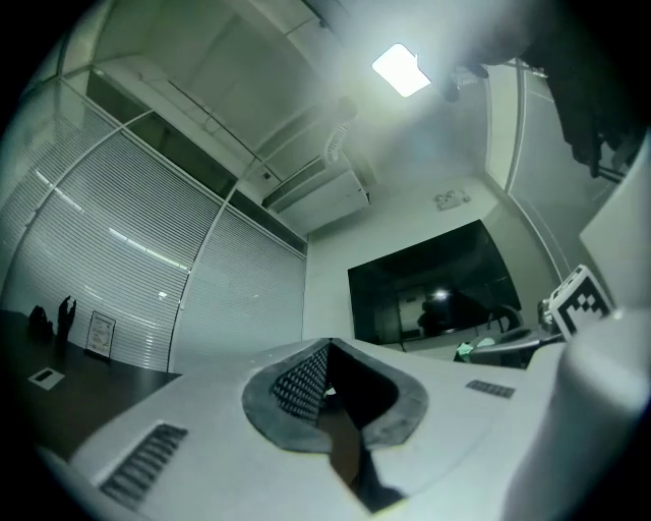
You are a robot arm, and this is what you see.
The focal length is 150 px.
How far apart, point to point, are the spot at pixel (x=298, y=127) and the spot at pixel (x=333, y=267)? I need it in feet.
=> Approx. 6.2 ft
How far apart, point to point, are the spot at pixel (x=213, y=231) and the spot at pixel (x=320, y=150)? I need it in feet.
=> Approx. 5.6 ft
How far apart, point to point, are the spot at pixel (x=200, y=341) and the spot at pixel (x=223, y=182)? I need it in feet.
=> Approx. 5.0 ft
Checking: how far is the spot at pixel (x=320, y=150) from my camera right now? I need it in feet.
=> Approx. 6.0 ft
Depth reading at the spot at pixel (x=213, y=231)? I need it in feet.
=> Approx. 3.8 ft
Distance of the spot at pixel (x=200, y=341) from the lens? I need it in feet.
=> Approx. 2.8 ft
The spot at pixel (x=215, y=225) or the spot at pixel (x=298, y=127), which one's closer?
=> The spot at pixel (x=215, y=225)
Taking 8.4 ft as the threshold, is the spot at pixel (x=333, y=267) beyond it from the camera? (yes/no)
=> No
